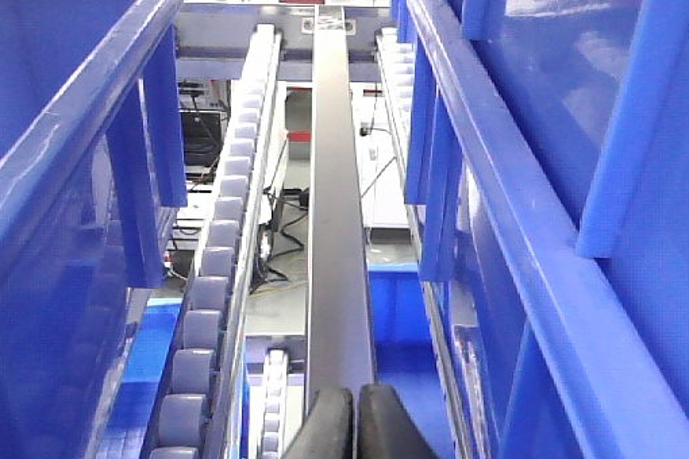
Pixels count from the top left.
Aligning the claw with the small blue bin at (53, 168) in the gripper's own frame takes 9.9 cm left and 2.1 cm up.
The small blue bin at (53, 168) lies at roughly 22.7 cm from the camera.
